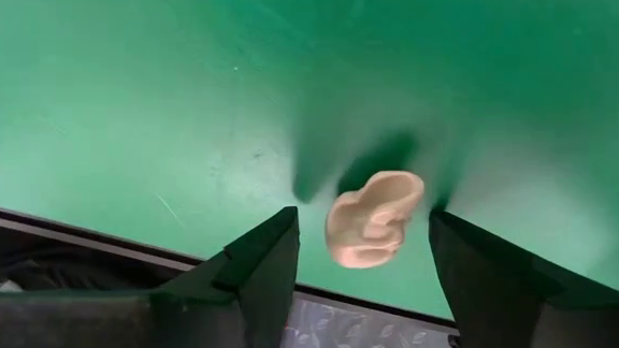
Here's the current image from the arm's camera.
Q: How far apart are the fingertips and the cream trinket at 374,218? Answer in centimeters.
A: 1.8
